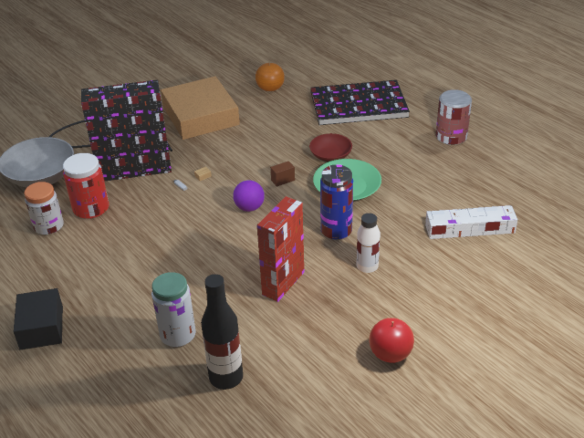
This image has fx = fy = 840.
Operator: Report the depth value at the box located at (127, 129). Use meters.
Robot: 1.82
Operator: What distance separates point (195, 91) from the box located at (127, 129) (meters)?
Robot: 0.31
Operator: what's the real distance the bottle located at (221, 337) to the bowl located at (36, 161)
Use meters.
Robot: 0.83
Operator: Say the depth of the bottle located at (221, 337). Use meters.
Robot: 1.36
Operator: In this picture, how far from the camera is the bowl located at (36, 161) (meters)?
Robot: 1.95
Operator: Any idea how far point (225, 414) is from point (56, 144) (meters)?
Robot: 0.86
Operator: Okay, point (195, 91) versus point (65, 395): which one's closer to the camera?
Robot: point (65, 395)
